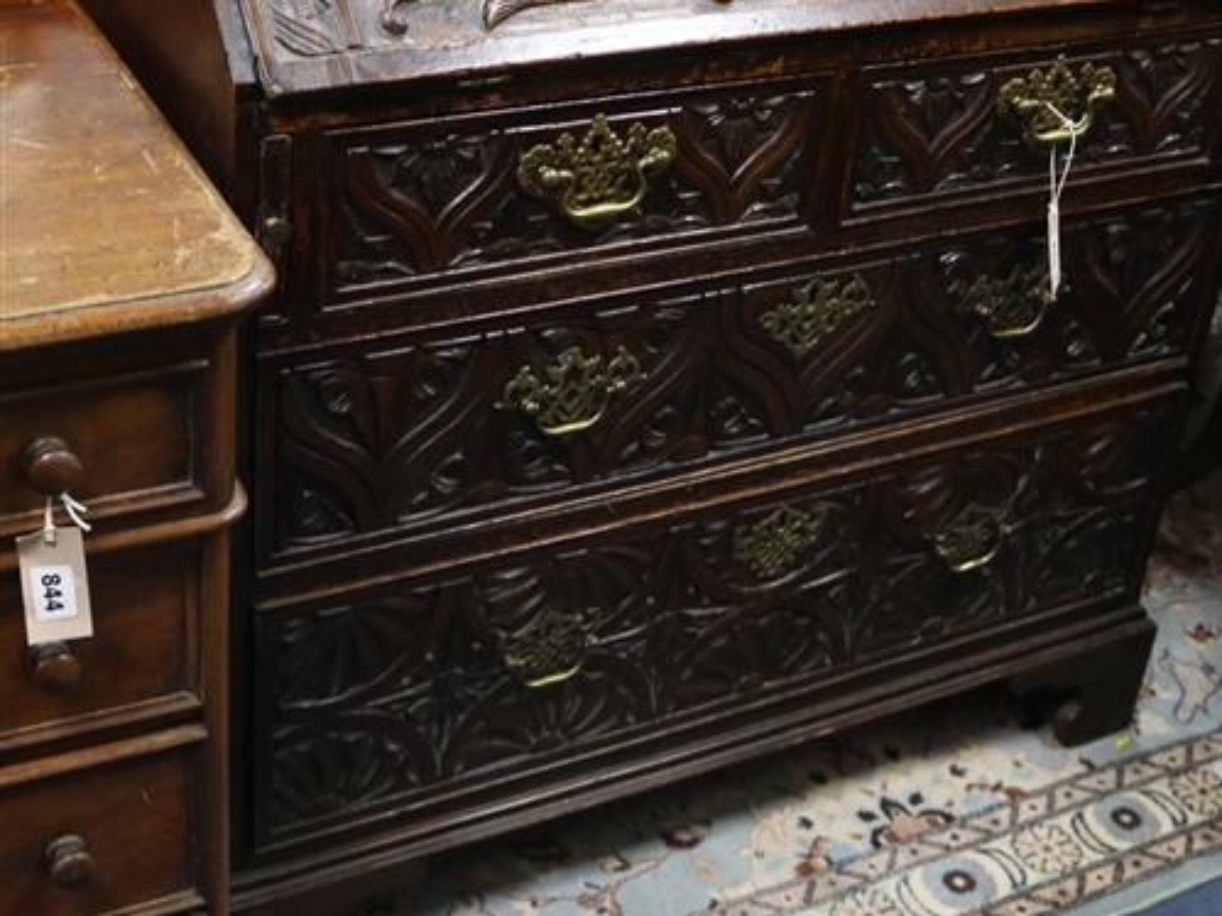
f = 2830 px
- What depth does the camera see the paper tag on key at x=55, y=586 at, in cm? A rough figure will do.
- Close to 185 cm.
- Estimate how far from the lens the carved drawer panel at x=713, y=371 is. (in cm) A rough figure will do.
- 230 cm from the camera.
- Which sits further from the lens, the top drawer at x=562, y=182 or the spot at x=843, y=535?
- Looks like the spot at x=843, y=535.
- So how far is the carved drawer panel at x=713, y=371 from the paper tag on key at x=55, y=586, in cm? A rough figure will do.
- About 64 cm, straight-line.
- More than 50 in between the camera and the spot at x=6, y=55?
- yep
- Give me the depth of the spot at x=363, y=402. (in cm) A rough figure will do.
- The depth is 212 cm.
